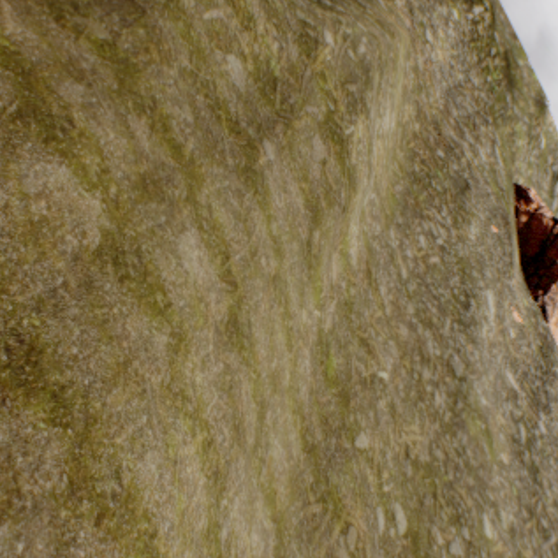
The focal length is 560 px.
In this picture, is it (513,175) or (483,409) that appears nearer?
(483,409)

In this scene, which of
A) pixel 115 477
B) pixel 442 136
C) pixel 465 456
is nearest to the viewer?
pixel 115 477

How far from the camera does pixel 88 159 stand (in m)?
11.3

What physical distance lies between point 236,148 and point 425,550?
55.2 ft

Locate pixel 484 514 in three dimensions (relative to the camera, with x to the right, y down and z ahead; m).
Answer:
(9.36, 10.98, 26.71)

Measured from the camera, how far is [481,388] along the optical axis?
1238 inches

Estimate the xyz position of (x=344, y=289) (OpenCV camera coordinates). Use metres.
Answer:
(2.47, 0.49, 22.90)

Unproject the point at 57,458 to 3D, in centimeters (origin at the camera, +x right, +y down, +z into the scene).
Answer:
(-357, 289, 852)

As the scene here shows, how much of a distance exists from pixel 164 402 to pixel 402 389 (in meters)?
16.7

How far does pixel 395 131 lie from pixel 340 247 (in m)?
13.3

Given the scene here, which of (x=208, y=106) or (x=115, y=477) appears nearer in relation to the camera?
(x=115, y=477)

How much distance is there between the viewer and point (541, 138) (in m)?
66.4

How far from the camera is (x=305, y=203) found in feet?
65.1

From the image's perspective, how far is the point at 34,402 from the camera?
8641 mm

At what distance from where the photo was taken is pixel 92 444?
359 inches

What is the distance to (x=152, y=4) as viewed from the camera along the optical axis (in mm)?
15768

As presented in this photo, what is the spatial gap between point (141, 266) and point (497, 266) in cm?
3421

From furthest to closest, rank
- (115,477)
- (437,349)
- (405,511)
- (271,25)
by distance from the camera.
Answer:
(437,349) → (405,511) → (271,25) → (115,477)

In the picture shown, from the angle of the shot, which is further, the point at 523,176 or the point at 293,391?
the point at 523,176

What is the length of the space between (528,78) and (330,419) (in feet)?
188

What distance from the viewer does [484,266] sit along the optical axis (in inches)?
1512

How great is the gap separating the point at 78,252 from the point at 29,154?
81.1 inches

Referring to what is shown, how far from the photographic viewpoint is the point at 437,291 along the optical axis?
31.9m
